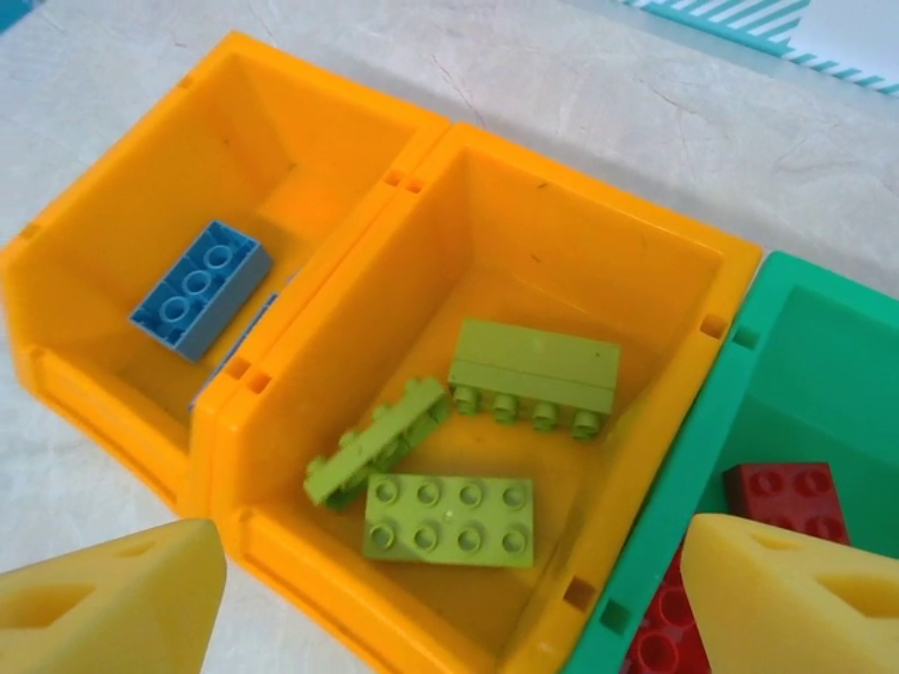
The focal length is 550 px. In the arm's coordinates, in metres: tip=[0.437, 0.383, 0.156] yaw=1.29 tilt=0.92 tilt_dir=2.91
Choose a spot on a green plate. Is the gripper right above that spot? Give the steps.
Green plate: pixel (450, 520)
Where the gripper would land: (476, 583)
Gap right in the image ≈ -0.008 m
Gap up in the image ≈ 0.021 m
Image right, in the arm's axes = (cos(yaw), sin(yaw)) = (cos(1.29), sin(1.29)) = (0.277, 0.961)
Image up, in the arm's axes = (-sin(yaw), cos(yaw)) = (-0.961, 0.277)
Move = gap right × image right + gap up × image up = -0.008 × (0.277, 0.961) + 0.021 × (-0.961, 0.277) = (-0.022, -0.002) m
Target = tip + move = (0.437, 0.383) + (-0.022, -0.002) = (0.415, 0.381) m
Distance to move = √((-0.022)² + (-0.002)²) = 0.022 m
Lined up (within 0.02 m)? 0.022 ≥ 0.02, so no
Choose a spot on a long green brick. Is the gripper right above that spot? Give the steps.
Long green brick: pixel (534, 368)
Where the gripper would land: (476, 583)
Gap right in the image ≈ 0.026 m
Gap up in the image ≈ 0.075 m
Image right, in the arm's axes = (cos(yaw), sin(yaw)) = (cos(1.29), sin(1.29)) = (0.277, 0.961)
Image up, in the arm's axes = (-sin(yaw), cos(yaw)) = (-0.961, 0.277)
Move = gap right × image right + gap up × image up = 0.026 × (0.277, 0.961) + 0.075 × (-0.961, 0.277) = (-0.065, 0.046) m
Target = tip + move = (0.437, 0.383) + (-0.065, 0.046) = (0.372, 0.429) m
Distance to move = √((-0.065)² + 0.046²) = 0.080 m
Lined up (within 0.02 m)? 0.080 ≥ 0.02, so no
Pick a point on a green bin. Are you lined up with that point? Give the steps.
Green bin: pixel (815, 395)
Where the gripper would land: (476, 583)
Gap right in the image ≈ 0.129 m
Gap up in the image ≈ 0.060 m
Image right, in the arm's axes = (cos(yaw), sin(yaw)) = (cos(1.29), sin(1.29)) = (0.277, 0.961)
Image up, in the arm's axes = (-sin(yaw), cos(yaw)) = (-0.961, 0.277)
Move = gap right × image right + gap up × image up = 0.129 × (0.277, 0.961) + 0.060 × (-0.961, 0.277) = (-0.022, 0.141) m
Target = tip + move = (0.437, 0.383) + (-0.022, 0.141) = (0.415, 0.524) m
Distance to move = √((-0.022)² + 0.141²) = 0.143 m
Lined up (within 0.02 m)? 0.143 ≥ 0.02, so no
